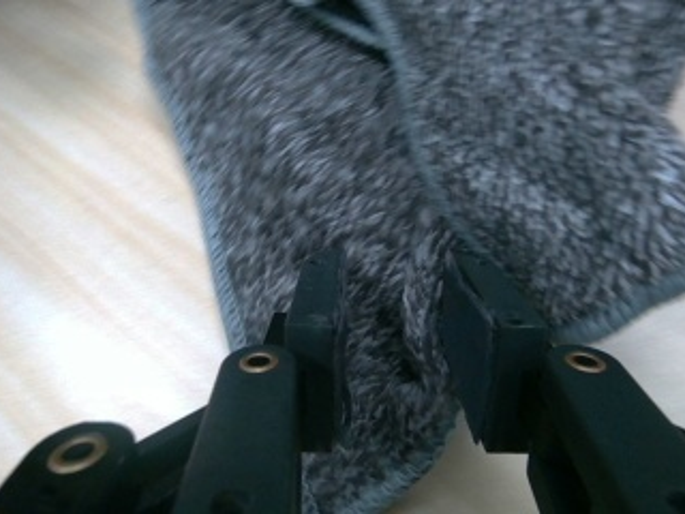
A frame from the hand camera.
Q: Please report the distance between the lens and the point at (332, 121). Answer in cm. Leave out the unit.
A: 13.4
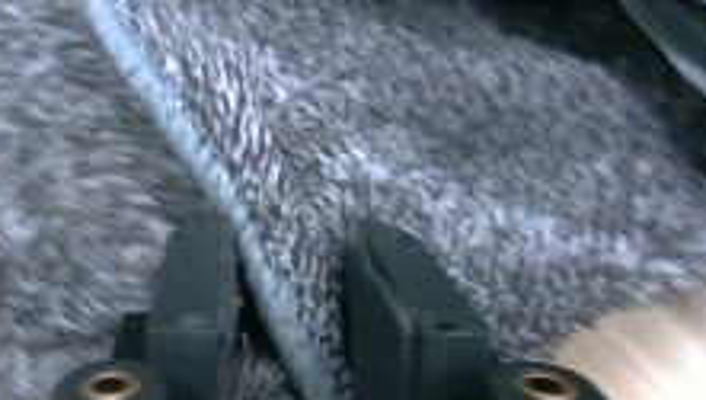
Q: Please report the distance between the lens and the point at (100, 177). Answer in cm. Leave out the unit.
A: 9.5
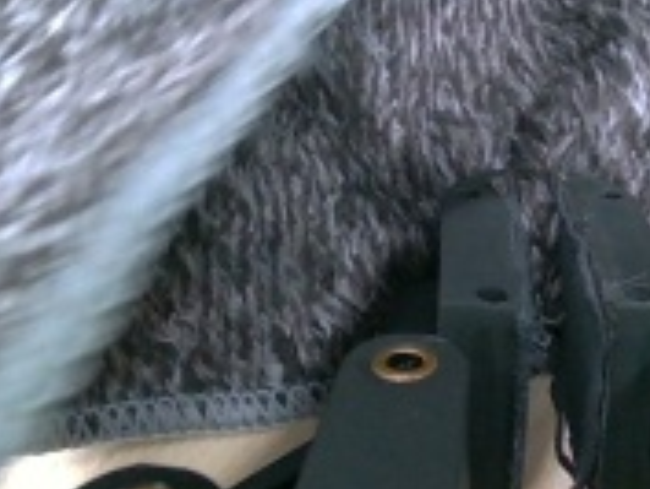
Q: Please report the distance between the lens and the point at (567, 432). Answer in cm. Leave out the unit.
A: 8.7
